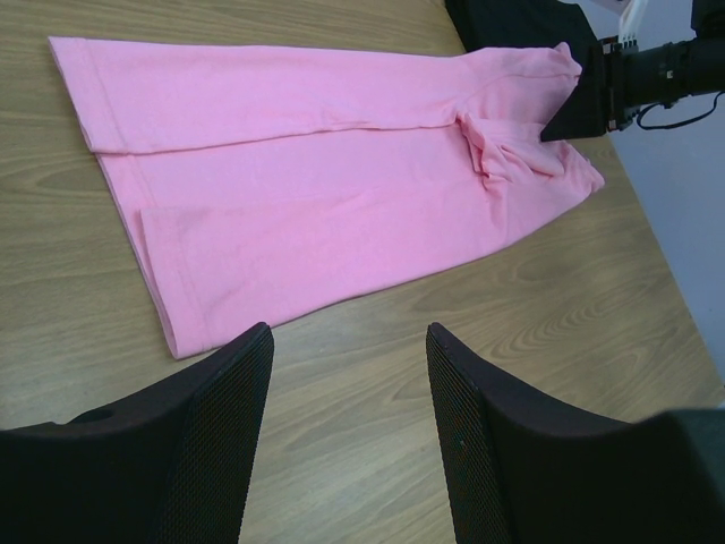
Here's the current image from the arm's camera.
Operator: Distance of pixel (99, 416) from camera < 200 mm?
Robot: Yep
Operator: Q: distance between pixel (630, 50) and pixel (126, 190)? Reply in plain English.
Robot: The 3D distance between pixel (630, 50) and pixel (126, 190) comes to 523 mm.
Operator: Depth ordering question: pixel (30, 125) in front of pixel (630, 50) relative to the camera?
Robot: Yep
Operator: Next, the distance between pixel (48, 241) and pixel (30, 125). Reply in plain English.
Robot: The Euclidean distance from pixel (48, 241) to pixel (30, 125) measures 83 mm.
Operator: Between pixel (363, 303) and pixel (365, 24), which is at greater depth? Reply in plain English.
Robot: Depth comparison of pixel (363, 303) and pixel (365, 24): the farther is pixel (365, 24).
